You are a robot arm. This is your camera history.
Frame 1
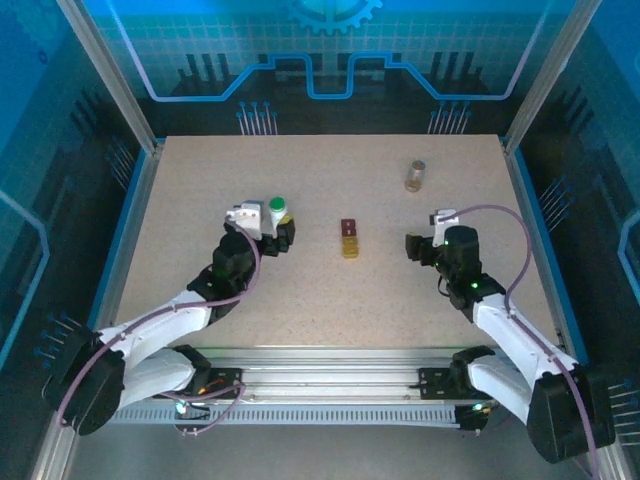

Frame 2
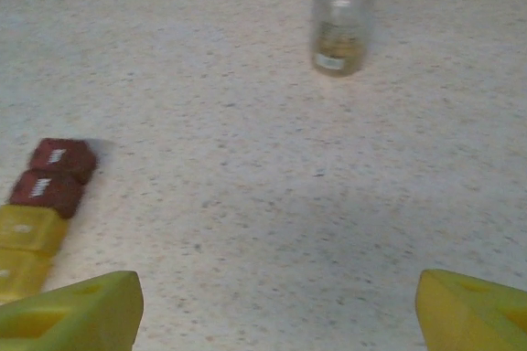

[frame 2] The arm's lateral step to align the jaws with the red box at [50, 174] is 16.1 centimeters to the left.
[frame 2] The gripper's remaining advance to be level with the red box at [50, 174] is 15.3 centimeters.
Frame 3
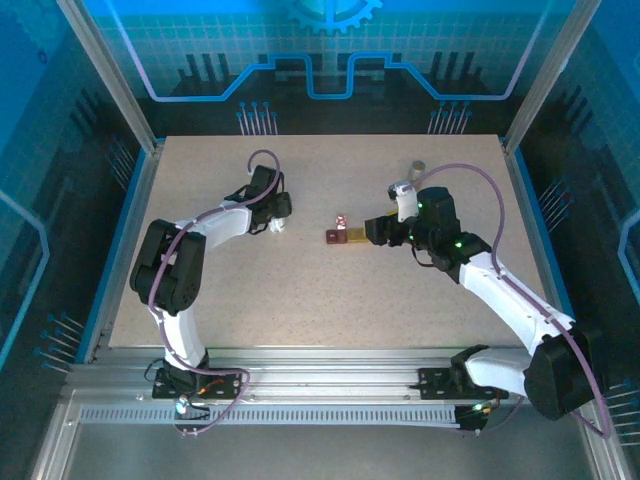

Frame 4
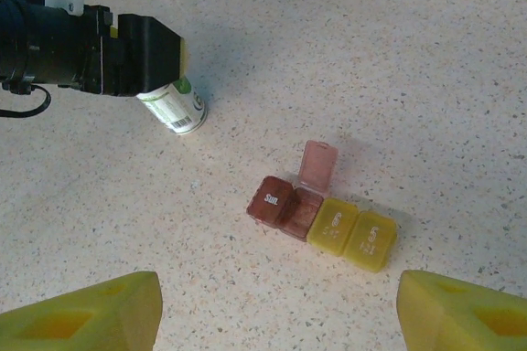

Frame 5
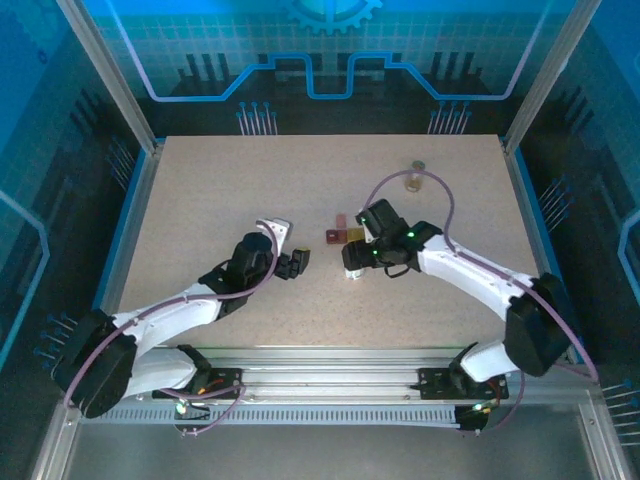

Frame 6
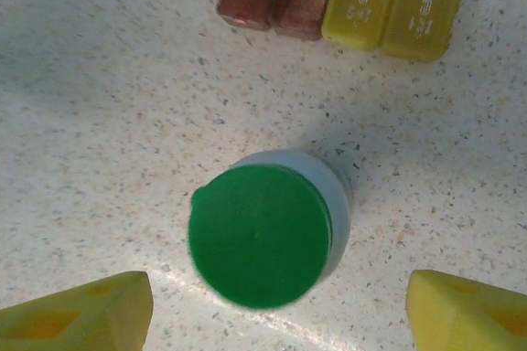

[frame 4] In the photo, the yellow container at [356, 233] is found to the right of the gripper.
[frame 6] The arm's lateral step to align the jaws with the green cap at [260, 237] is 0.5 centimeters to the left.
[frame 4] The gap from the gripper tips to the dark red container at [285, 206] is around 20.1 centimeters.
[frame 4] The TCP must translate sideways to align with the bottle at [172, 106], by 10.0 centimeters to the left.
